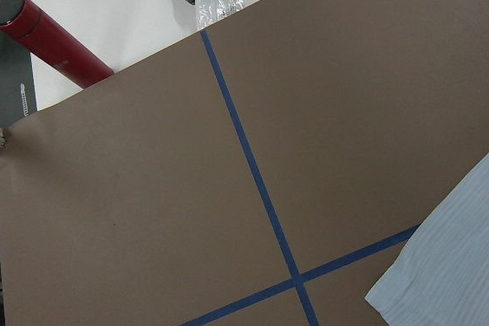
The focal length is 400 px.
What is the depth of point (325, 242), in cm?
47.1
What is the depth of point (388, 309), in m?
0.43
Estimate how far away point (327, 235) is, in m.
0.47
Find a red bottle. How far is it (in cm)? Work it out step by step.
Location: (15, 15)
Endpoints: (39, 57), (63, 28)
Span in the image = sqrt((63 - 39)^2 + (57 - 28)^2) = 38 px
True span ≈ 6.1 cm
Depth = focal length * true span / span in the image = 400 * 6.1 / 38 = 64.2 cm
